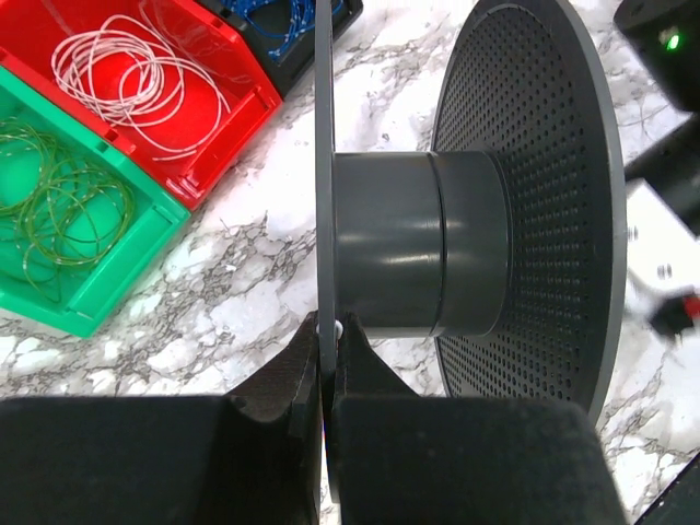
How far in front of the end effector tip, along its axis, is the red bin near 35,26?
0.257 metres more.
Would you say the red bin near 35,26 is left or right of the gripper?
Going by the photo, left.
